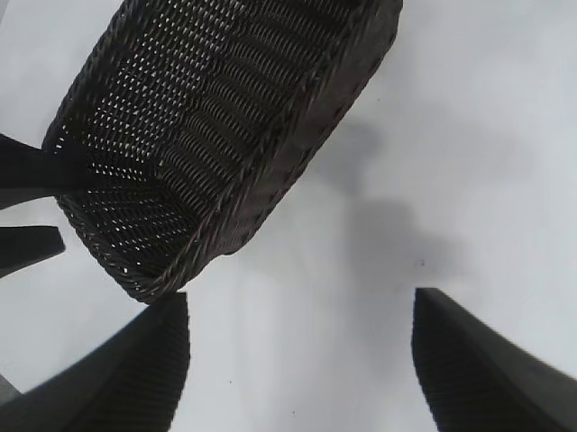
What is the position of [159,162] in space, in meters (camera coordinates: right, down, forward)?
(-0.111, -0.037, 0.390)

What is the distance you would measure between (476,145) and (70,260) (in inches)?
14.91

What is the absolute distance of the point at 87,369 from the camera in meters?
0.084

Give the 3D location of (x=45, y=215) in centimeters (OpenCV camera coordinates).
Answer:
(-25.7, 1.0, 48.8)

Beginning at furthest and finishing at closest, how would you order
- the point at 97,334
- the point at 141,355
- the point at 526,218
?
the point at 97,334 > the point at 526,218 > the point at 141,355

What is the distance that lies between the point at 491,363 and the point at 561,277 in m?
0.223

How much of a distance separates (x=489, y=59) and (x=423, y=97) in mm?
48

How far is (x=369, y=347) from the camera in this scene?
0.307 m

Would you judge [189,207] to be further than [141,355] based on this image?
Yes

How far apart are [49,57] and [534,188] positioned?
1.784 ft

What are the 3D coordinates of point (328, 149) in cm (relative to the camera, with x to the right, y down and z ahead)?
(2.9, -4.3, 35.5)

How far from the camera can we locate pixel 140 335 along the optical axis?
95 mm

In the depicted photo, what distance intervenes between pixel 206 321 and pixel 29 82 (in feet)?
1.310

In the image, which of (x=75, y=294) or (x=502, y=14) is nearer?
(x=502, y=14)

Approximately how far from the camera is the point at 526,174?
0.288 meters

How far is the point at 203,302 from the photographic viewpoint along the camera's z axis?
0.371 metres

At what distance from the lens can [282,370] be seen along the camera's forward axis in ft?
1.079

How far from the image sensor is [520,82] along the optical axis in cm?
30.2

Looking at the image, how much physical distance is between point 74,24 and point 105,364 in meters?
0.571

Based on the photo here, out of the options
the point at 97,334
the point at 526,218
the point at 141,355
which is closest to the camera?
the point at 141,355

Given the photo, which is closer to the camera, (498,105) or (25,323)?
(498,105)

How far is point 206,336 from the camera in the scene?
14.28 inches

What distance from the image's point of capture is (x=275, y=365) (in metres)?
0.332
